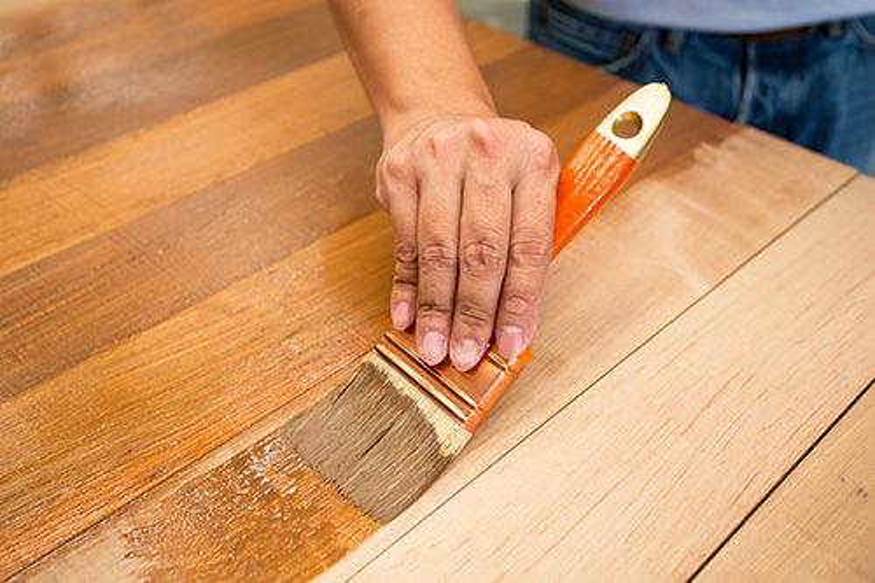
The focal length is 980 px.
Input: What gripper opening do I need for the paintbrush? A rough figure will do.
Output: 6 cm
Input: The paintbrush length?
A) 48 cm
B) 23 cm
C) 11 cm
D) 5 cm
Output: B)
